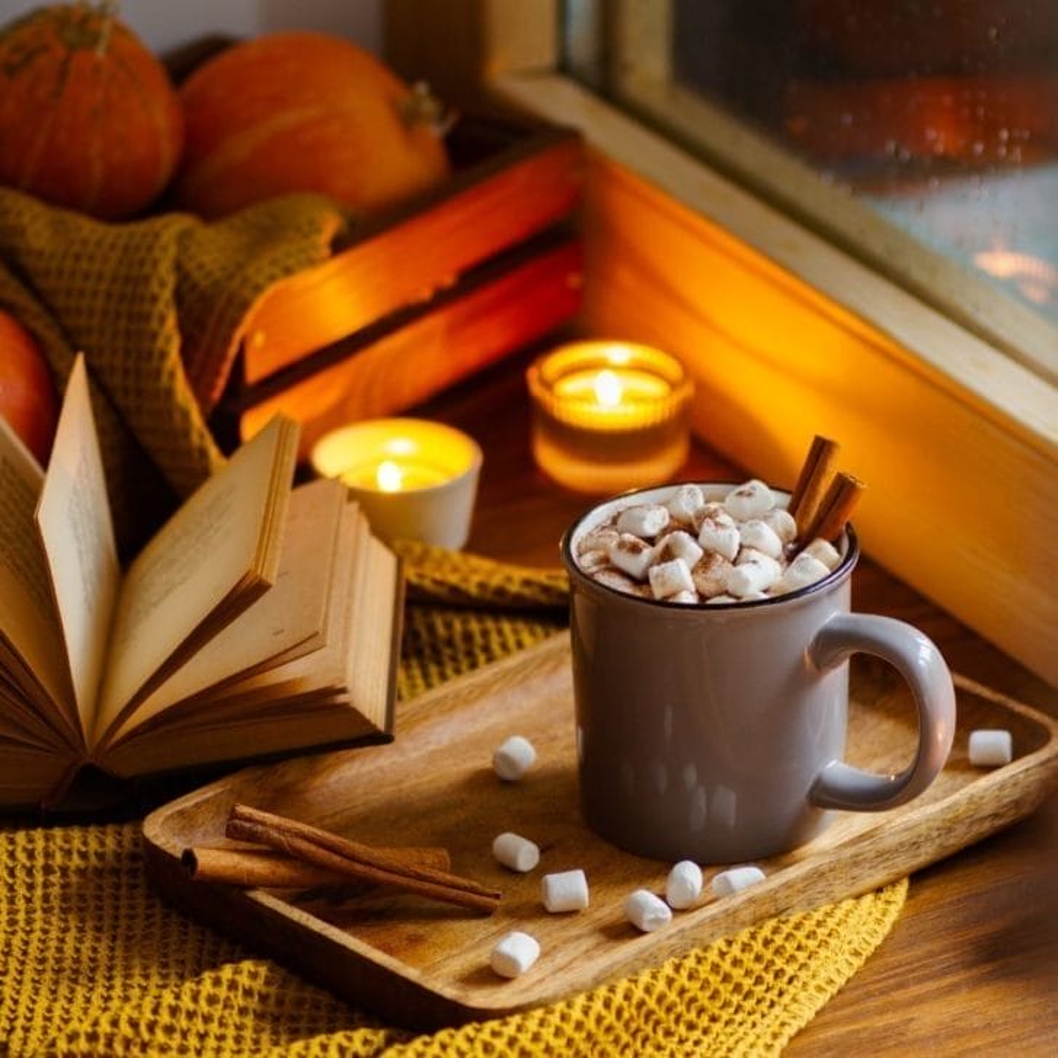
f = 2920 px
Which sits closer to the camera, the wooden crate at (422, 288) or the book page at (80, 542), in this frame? the book page
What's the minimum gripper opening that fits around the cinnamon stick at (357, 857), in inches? about 0.4 inches
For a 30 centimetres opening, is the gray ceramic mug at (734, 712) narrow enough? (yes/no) yes
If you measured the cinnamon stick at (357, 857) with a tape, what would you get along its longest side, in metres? about 0.087 metres
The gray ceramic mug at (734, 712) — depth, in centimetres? about 89.3 centimetres
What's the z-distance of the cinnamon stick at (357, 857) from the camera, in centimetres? about 90.4 centimetres
